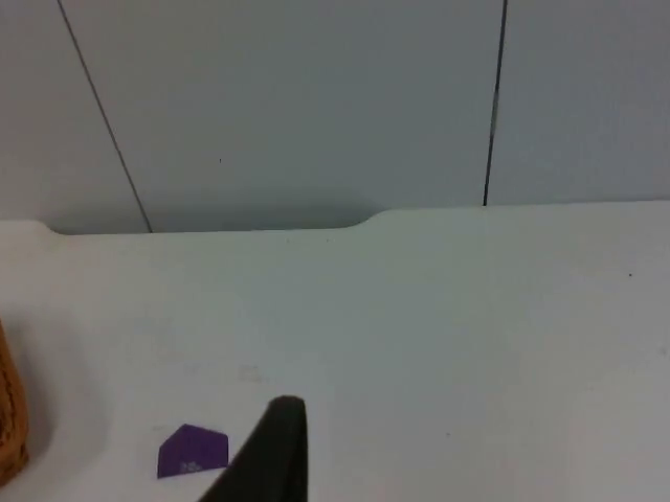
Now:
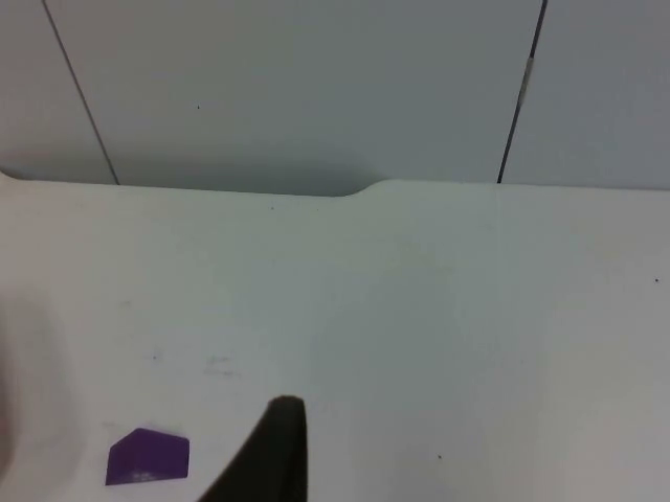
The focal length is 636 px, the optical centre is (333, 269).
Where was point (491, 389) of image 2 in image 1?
[489, 375]
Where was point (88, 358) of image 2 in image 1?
[136, 375]
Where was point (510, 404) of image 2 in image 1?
[506, 386]
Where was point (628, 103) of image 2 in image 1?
[586, 125]
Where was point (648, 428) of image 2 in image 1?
[630, 397]
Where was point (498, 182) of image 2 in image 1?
[484, 205]
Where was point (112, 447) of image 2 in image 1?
[162, 444]
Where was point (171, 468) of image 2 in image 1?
[214, 459]
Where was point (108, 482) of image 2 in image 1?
[159, 475]
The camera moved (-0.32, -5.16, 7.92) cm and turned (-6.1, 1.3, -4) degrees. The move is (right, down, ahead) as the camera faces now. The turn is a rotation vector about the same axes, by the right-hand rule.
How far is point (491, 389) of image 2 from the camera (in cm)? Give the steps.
Match in image 1: (489, 375)
Lens distortion: small
Corrected for the turn = (489, 375) rotated by (6.1, -1.3, 4) degrees = (467, 316)
Disparity in y = 316 − 389 = -73 px
Pixels from centre = 316 − 269 = 47 px
Depth = (focal length × move down − pixels from centre × move ahead) / disparity = (636 × (-5.16) − 47 × 7.92) / (-73) = (-3281.76 − 372.24) / (-73) = -3654 / (-73) = 50.1 cm
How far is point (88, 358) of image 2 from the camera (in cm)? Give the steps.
Match in image 1: (136, 375)
Lens distortion: small
Corrected for the turn = (136, 375) rotated by (6.1, -1.3, 4) degrees = (118, 293)
Disparity in y = 293 − 358 = -65 px
Pixels from centre = 293 − 269 = 24 px
Depth = (focal length × move down − pixels from centre × move ahead) / disparity = (636 × (-5.16) − 24 × 7.92) / (-65) = (-3281.76 − 190.08) / (-65) = -3471.84 / (-65) = 53.4 cm
